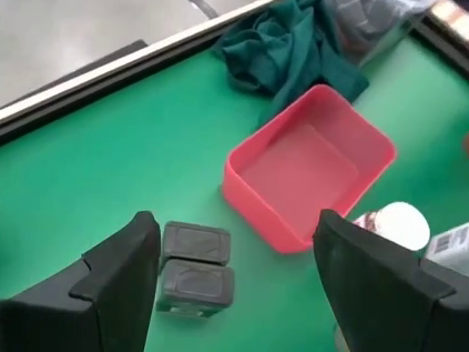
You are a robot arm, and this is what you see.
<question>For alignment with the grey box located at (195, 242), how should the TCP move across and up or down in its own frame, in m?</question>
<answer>To center the grey box located at (195, 242) on the tool axis, the gripper moves 0.017 m to the left and 0.107 m down.</answer>
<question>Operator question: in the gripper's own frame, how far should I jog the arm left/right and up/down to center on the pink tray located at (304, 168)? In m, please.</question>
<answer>Go 0.118 m to the right and 0.102 m down.</answer>
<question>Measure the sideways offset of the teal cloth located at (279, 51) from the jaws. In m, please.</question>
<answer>Close to 0.088 m to the right.</answer>
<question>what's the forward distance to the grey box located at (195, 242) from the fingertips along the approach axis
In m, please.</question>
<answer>Approximately 0.167 m.</answer>
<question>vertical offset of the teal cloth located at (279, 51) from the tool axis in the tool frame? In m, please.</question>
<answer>Shift 0.038 m up.</answer>
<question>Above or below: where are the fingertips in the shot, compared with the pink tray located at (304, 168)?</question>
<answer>The fingertips appear below the pink tray located at (304, 168) in the shot.</answer>
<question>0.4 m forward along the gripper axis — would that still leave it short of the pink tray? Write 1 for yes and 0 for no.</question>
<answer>0</answer>
